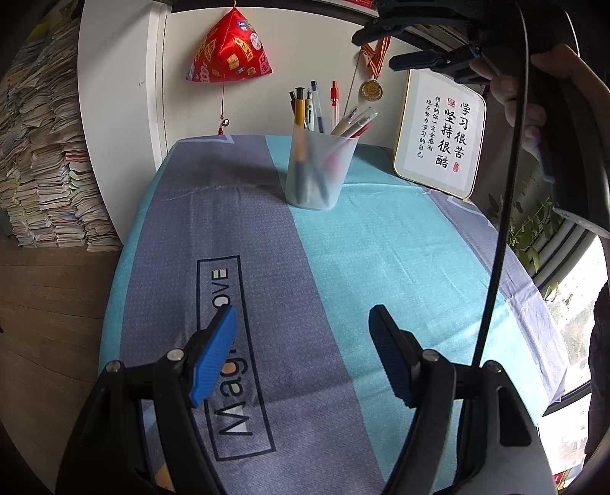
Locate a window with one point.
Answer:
[583,304]

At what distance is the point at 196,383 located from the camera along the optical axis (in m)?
0.06

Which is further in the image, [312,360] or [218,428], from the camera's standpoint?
[312,360]

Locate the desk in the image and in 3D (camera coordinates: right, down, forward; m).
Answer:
(381,286), at (0.072, 0.036, 0.214)

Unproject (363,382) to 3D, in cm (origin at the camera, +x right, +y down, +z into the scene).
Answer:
(4.1, 9.8, 14.7)

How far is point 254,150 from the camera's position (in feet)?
1.19

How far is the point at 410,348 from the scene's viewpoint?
0.251 ft

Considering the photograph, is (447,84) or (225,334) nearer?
(225,334)

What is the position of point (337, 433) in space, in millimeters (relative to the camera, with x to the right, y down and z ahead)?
(20, 122, 119)

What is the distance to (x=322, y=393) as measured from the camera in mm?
137

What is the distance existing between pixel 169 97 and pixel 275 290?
0.61 meters

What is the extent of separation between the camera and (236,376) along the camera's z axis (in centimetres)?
13.5

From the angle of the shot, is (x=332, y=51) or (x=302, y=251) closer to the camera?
(x=302, y=251)

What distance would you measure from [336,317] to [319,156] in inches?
6.09

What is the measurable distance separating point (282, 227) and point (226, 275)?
0.269ft

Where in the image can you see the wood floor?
[50, 324]

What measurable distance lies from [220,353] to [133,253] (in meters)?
0.17

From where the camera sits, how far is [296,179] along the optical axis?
250mm

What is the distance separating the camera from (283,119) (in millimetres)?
587

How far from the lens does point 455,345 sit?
6.95 inches
